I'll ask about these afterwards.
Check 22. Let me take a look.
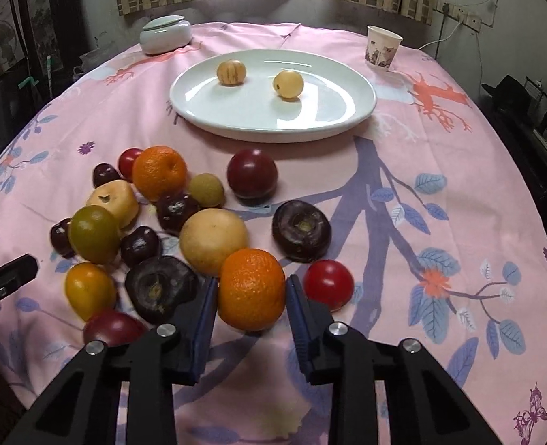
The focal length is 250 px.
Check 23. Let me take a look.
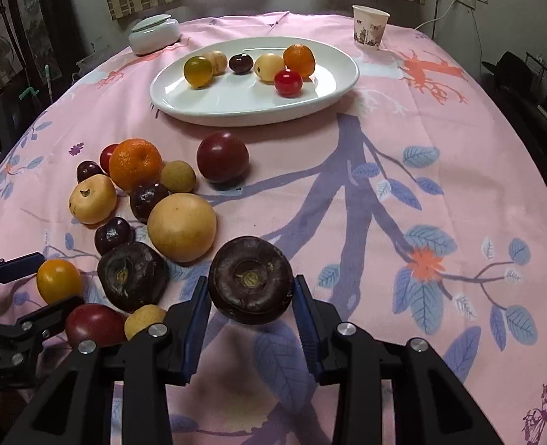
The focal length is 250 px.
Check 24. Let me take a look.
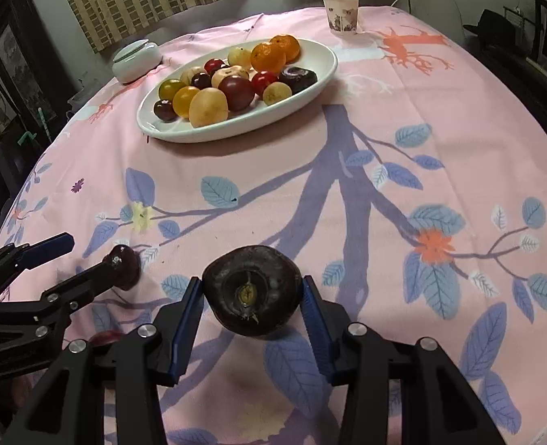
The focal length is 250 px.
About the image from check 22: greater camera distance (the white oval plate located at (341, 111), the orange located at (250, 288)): the white oval plate
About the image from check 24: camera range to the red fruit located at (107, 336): 12 centimeters
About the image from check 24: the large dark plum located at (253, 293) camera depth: 11 centimeters
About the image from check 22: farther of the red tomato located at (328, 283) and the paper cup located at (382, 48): the paper cup
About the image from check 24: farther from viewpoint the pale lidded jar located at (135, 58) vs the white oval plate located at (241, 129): the pale lidded jar
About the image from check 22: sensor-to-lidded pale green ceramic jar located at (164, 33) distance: 42 centimeters
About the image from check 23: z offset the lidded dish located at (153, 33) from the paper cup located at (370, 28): 9 centimeters
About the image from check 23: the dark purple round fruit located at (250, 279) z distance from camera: 11 centimeters
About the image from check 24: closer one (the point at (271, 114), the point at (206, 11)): the point at (271, 114)
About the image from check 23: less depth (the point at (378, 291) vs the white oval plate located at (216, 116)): the point at (378, 291)
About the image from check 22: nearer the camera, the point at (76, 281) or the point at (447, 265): the point at (76, 281)
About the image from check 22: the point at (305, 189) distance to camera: 21 centimeters
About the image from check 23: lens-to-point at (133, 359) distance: 6 centimeters
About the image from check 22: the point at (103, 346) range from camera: 6 centimeters
